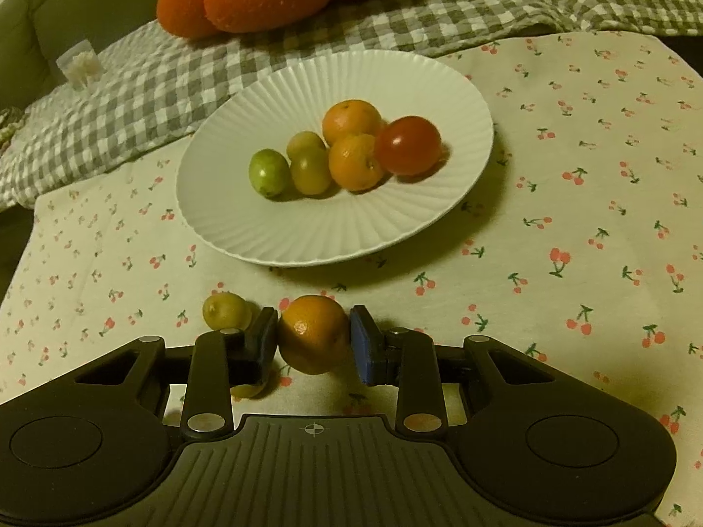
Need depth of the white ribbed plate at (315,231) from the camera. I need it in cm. 19.9cm
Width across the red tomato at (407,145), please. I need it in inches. 1.5in
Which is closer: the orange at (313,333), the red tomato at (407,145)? The orange
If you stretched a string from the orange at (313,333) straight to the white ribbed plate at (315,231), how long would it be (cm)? 8.4cm
